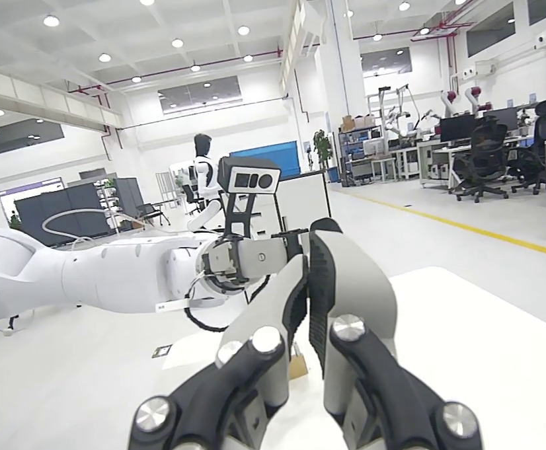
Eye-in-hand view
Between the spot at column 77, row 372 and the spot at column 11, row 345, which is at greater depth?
spot at column 11, row 345
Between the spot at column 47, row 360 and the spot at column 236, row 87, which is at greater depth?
spot at column 236, row 87
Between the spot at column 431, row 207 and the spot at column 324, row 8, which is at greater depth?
spot at column 324, row 8
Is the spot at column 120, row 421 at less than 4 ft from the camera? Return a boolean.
False
